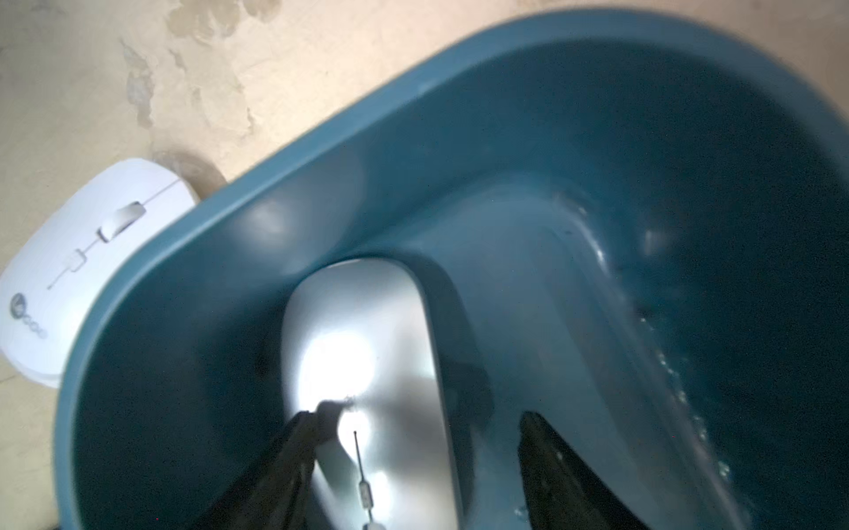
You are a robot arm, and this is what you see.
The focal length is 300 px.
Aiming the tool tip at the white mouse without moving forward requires 4.3 inches to the left and 2.3 inches up.
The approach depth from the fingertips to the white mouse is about 2.0 inches.
